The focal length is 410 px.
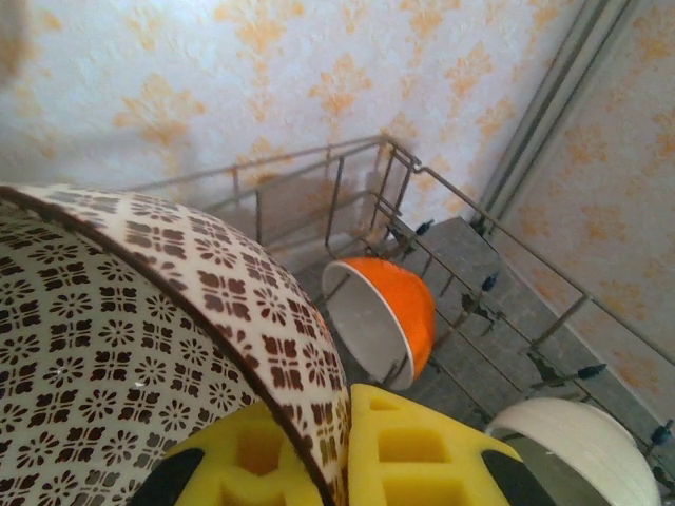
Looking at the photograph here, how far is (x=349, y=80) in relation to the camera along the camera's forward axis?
33.9 centimetres

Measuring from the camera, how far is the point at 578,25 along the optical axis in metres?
0.414

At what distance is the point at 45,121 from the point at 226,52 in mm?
119

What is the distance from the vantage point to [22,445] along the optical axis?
0.116 m

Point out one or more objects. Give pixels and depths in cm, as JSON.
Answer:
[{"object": "orange bowl", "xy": [400, 314], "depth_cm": 29.0}, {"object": "rack", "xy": [348, 185], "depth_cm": 43.1}, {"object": "cream bowl", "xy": [575, 454], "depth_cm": 25.1}, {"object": "brown-patterned bowl", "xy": [128, 359], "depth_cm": 12.9}]

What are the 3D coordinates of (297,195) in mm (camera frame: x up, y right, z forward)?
(53, -43, 405)

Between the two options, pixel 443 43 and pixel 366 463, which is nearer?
pixel 366 463

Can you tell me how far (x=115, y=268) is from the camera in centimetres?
11.4

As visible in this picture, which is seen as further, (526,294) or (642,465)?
(526,294)

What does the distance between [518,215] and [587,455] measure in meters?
0.392

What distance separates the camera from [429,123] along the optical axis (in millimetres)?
426

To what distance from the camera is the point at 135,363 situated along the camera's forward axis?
0.129m

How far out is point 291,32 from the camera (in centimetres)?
28.5

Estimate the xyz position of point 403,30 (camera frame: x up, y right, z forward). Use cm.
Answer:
(17.6, 4.9, 32.9)

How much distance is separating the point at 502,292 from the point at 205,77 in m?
0.413

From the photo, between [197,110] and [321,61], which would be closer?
[197,110]

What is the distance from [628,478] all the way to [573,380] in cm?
10.1

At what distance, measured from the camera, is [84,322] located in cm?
11.9
